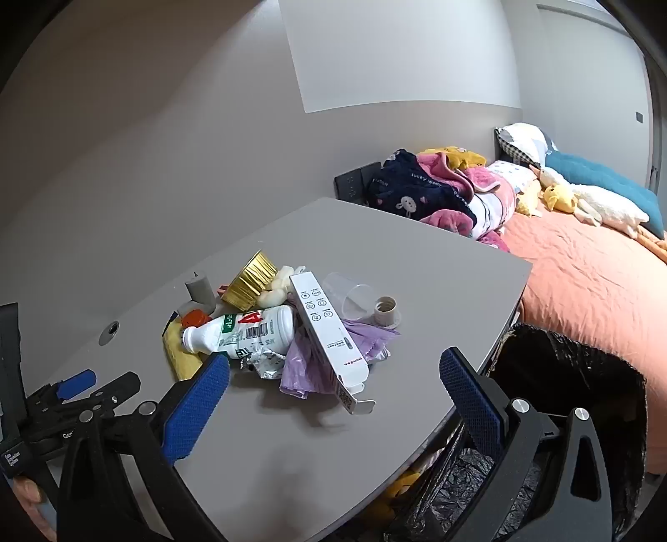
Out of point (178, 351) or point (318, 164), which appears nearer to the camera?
point (178, 351)

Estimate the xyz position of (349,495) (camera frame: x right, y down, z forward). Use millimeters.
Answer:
(12, 163, 144)

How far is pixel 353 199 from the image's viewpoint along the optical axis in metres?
0.671

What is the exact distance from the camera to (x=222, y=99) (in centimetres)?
36.3

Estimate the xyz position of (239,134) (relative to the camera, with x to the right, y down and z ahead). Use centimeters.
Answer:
(-18.6, -28.9, 42.2)

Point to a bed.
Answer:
(584, 284)

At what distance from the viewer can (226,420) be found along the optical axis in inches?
8.26

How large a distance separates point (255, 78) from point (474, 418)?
58.9cm

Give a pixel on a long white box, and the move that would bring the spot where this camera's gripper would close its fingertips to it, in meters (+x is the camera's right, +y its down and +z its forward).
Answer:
[329,338], offset (-0.005, 0.012, 0.082)

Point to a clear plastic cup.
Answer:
(350, 294)

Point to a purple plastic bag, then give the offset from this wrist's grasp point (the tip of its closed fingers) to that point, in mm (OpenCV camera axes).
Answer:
[311, 367], offset (-21, 40, 87)

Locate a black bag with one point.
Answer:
(584, 375)

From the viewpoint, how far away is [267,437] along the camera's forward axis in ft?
0.630

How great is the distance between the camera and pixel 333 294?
32.8 cm

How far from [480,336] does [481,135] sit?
139.4 cm

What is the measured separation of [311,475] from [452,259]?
0.316m

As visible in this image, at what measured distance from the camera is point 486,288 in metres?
0.279

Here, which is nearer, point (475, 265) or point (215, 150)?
point (475, 265)

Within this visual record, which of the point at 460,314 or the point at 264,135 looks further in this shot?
the point at 264,135

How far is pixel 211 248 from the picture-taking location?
0.487m

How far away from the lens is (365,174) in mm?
663

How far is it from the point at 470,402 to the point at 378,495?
15.1 centimetres
